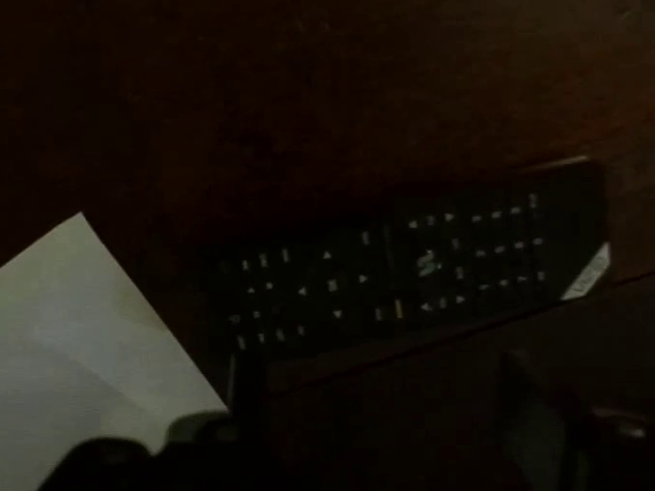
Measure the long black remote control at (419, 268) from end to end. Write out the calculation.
Physical size ≈ 15.4 cm
Edge pixels: (224, 321), (605, 219)
Size in pixels = sqrt((605 - 224)^2 + (321 - 219)^2) = 394 px
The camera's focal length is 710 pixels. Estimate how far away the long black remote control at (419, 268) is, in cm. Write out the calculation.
Depth = focal length * physical size / size in pixels = 710 * 15.4 / 394 = 27.8 cm
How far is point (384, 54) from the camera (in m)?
0.276
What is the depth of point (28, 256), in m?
0.302
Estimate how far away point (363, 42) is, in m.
0.274
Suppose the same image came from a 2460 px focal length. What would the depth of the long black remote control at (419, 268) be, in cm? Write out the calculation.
Depth = focal length * physical size / size in pixels = 2460 * 15.4 / 394 = 96.2 cm
